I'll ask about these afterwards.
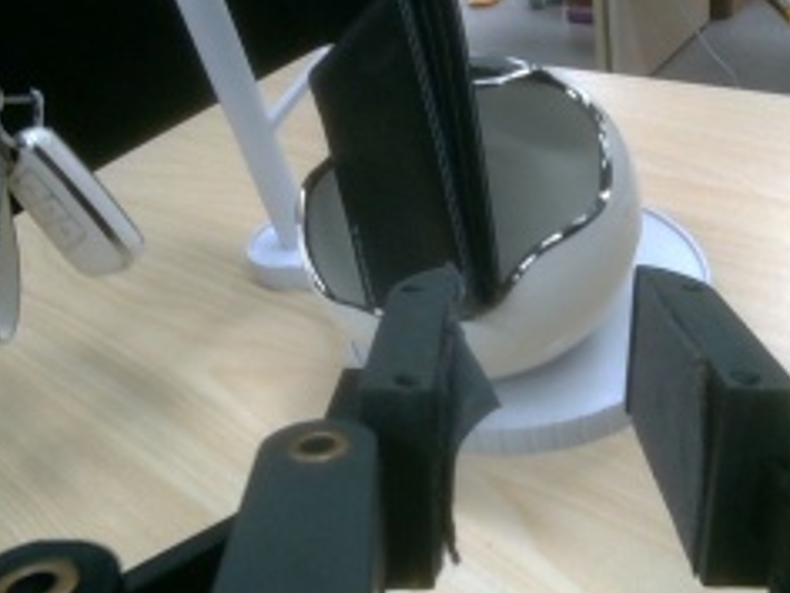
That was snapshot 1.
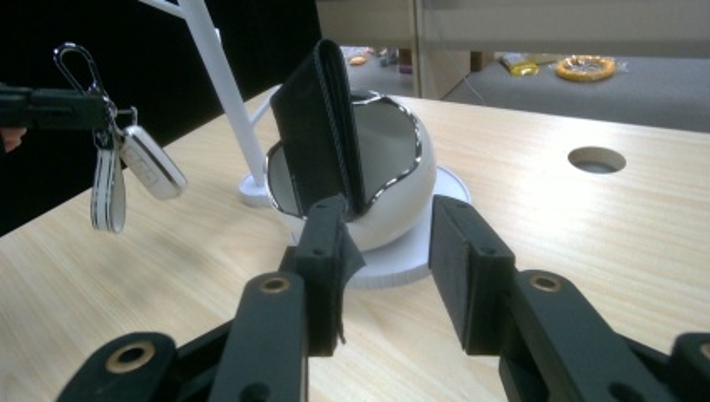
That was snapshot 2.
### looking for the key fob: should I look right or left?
left

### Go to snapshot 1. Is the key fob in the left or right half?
left

